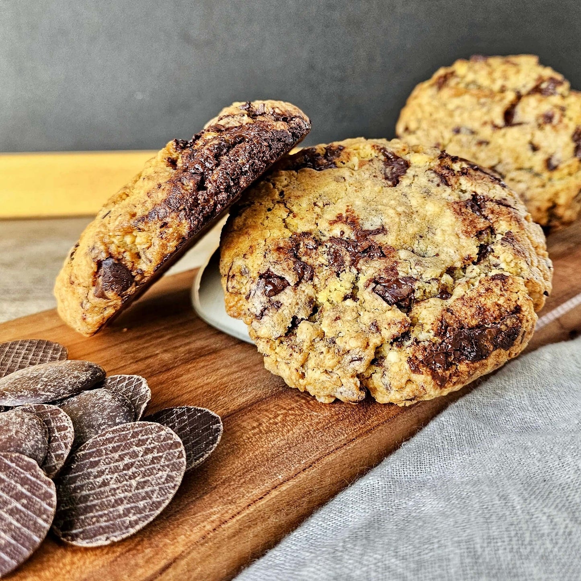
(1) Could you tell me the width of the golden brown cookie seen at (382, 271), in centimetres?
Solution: 8.2 centimeters
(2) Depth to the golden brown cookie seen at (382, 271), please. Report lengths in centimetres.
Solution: 21.1 centimeters
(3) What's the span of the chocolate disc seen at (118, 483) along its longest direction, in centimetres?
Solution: 3.2 centimeters
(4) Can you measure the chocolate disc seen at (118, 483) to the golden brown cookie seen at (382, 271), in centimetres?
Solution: 8.0 centimeters
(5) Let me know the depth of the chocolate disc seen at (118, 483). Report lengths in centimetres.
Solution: 18.0 centimeters
